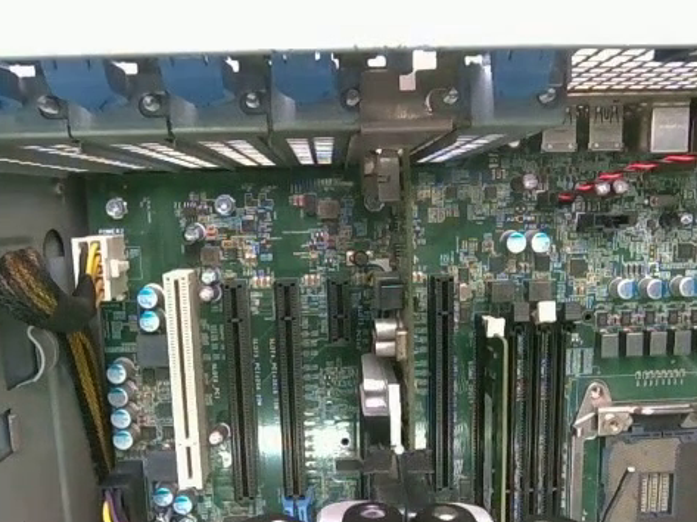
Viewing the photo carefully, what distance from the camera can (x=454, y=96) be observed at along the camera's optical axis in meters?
0.12

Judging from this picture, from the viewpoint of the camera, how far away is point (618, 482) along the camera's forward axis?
24.4 centimetres

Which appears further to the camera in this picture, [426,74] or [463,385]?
[463,385]

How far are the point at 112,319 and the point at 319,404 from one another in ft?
0.29

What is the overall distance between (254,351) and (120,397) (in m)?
0.06

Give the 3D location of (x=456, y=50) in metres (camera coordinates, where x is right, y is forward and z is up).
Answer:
(0.015, 0.082, 0.029)

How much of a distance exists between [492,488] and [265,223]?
14.6 centimetres

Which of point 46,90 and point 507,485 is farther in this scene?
point 507,485

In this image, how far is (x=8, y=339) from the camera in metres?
0.18

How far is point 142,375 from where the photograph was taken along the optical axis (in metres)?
0.23

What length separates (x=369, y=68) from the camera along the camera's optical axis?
12.0 centimetres

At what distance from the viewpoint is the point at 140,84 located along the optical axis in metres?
0.12

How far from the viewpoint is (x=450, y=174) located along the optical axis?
0.762 ft

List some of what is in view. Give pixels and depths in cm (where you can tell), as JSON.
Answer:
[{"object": "processor socket", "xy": [660, 479], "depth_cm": 24.4}, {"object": "white connector", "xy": [184, 372], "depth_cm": 22.2}, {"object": "gpu", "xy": [383, 387]}]

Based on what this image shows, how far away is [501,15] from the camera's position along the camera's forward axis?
0.08 m

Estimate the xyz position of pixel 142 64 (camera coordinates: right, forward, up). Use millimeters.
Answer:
(-40, 116, 38)

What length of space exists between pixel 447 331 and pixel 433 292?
0.02 metres

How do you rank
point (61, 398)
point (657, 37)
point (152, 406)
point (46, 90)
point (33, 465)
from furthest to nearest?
point (152, 406) → point (61, 398) → point (33, 465) → point (46, 90) → point (657, 37)
